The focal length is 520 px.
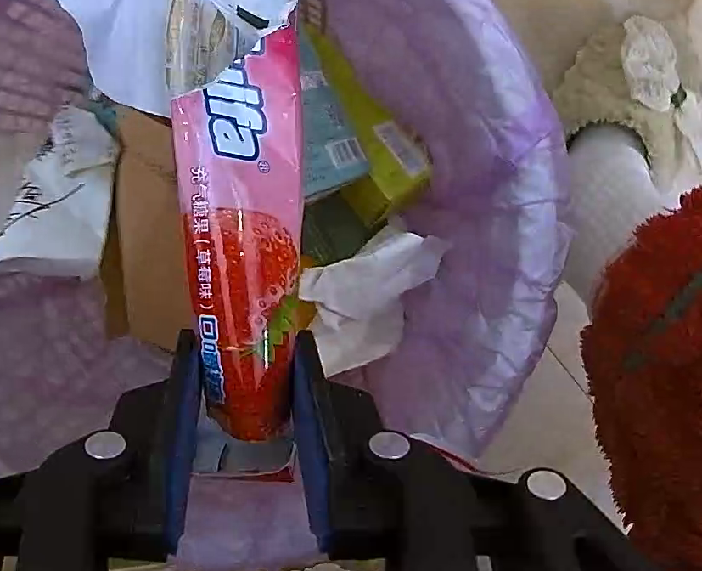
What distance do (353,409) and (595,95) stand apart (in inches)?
11.64

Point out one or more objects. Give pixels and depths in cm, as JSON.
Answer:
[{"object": "pink strawberry candy wrapper", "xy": [238, 200], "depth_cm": 10.5}]

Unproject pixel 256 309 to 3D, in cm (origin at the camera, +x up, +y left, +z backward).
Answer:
(-0.5, 1.9, -10.7)

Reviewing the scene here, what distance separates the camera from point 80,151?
20.0cm

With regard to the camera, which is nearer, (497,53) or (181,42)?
(181,42)

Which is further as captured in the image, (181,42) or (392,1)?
(392,1)

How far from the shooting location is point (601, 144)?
298 millimetres

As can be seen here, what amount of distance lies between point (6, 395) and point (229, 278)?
0.148 metres

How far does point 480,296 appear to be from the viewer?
15.9 centimetres

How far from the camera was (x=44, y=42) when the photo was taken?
16.8 cm

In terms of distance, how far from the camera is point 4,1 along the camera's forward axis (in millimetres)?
139

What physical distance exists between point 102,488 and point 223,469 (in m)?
0.041

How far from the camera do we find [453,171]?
0.526 ft

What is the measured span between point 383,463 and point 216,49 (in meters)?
0.089

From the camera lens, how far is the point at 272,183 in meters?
0.109

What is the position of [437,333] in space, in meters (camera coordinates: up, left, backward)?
(-0.016, -0.028, -0.169)

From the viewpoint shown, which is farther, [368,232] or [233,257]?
[368,232]

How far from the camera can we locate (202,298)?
0.106 metres
